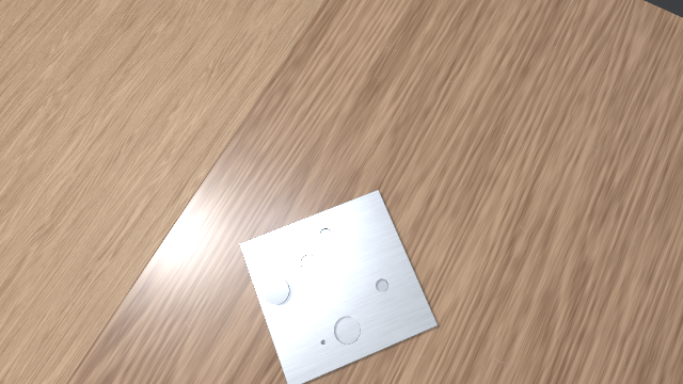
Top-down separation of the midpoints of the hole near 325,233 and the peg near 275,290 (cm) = 7.4
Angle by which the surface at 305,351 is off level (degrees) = 0
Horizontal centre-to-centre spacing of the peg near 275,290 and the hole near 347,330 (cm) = 7.8
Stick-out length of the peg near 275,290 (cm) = 0.7
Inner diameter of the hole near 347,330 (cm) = 2.6
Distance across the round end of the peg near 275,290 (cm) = 2.6
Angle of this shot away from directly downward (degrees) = 15
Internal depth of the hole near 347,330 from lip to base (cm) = 0.5
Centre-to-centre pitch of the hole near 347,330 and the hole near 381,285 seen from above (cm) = 5.4
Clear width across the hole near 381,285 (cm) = 1.3
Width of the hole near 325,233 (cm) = 1.2
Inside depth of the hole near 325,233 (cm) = 0.5
